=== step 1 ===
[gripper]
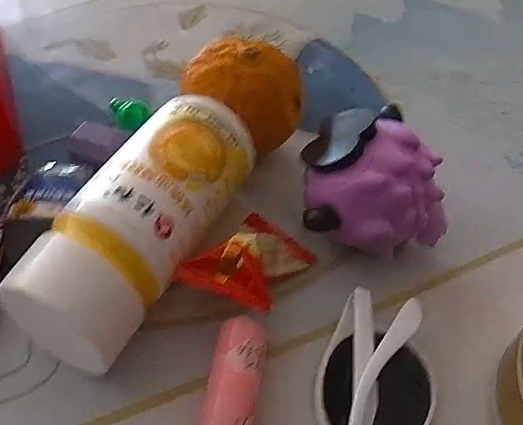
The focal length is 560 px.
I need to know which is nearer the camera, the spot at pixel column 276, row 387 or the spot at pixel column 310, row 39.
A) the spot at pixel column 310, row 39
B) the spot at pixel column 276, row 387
B) the spot at pixel column 276, row 387
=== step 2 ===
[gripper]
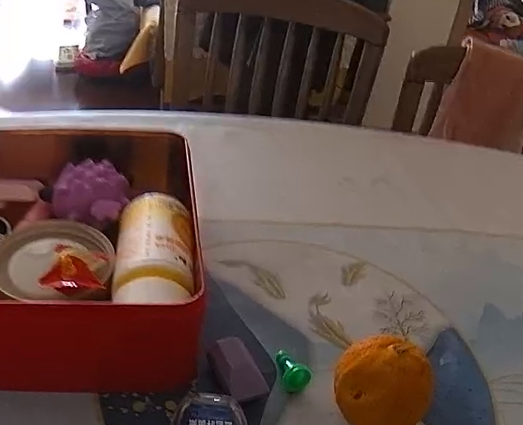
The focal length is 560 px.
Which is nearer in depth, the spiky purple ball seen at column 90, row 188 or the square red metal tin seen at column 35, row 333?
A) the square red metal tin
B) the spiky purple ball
A) the square red metal tin
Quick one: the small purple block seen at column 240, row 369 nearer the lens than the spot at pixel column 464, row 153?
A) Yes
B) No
A) Yes
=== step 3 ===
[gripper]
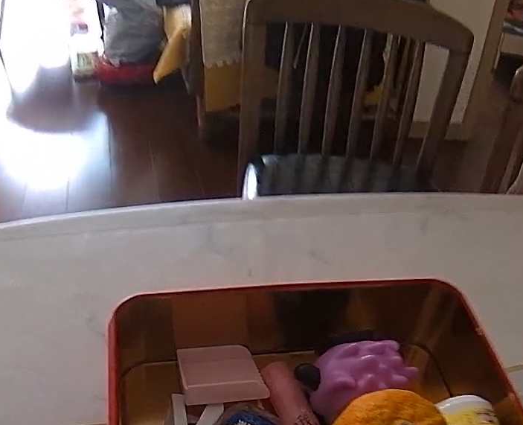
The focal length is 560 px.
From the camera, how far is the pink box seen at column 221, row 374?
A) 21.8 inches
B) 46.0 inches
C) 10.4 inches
C) 10.4 inches
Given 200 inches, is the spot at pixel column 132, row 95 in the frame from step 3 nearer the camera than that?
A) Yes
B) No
A) Yes
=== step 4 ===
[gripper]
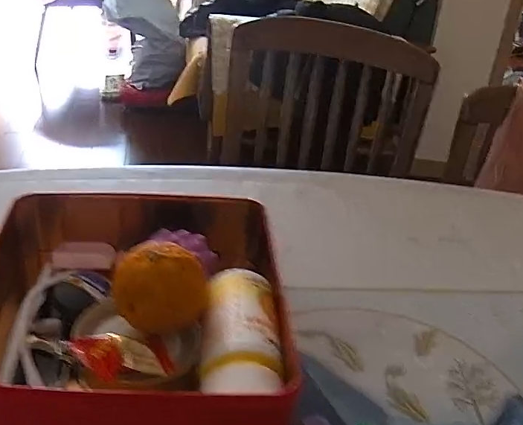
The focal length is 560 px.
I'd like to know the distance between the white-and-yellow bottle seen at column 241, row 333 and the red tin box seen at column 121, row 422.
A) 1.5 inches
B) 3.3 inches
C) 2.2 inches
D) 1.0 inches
B) 3.3 inches
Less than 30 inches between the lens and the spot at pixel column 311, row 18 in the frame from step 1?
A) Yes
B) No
A) Yes
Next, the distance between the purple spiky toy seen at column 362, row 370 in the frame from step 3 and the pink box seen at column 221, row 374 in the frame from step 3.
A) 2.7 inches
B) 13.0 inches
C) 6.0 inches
A) 2.7 inches
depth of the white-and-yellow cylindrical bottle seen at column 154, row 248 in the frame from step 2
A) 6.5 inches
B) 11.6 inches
B) 11.6 inches
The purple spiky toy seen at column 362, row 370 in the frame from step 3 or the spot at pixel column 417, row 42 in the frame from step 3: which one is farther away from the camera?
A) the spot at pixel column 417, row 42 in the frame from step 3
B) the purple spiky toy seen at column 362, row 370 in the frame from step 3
A) the spot at pixel column 417, row 42 in the frame from step 3
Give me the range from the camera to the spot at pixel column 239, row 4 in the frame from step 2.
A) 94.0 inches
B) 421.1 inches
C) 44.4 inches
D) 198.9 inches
C) 44.4 inches
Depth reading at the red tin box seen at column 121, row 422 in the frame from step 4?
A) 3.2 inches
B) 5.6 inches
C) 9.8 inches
C) 9.8 inches
